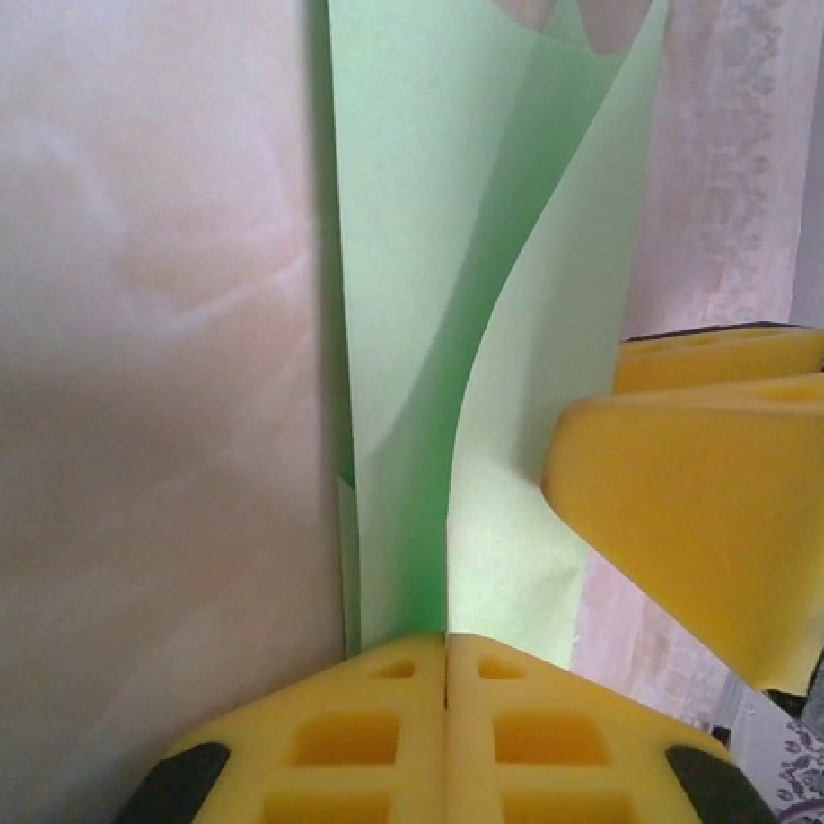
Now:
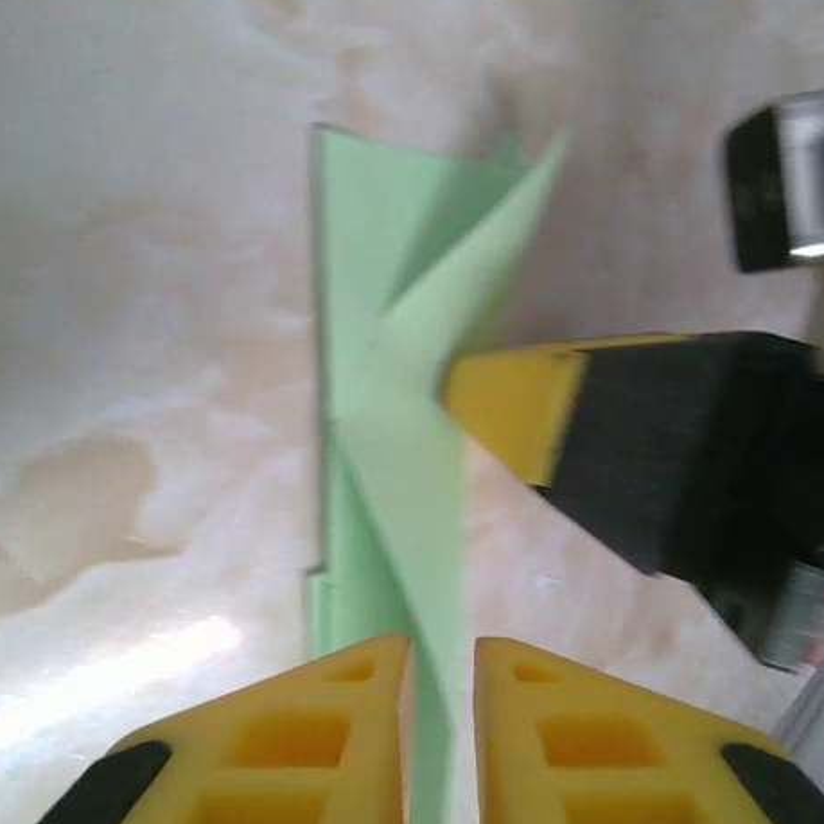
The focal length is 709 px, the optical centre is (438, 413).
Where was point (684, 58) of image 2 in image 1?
out of view
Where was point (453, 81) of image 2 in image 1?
out of view
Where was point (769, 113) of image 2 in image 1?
moved
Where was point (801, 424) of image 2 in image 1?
out of view
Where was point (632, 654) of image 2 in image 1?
[637, 680]
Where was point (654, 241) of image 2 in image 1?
[673, 148]
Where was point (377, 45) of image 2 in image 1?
out of view
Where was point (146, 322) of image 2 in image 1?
out of view
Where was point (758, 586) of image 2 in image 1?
out of view
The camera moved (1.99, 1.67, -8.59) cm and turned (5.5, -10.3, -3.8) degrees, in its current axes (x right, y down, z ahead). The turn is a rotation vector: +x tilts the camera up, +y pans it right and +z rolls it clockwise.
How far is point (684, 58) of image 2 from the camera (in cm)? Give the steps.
In image 1: out of view, so can't triangulate
Depth ≈ 26.9 cm
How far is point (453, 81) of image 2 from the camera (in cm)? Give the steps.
In image 1: out of view, so can't triangulate
Depth ≈ 17.8 cm
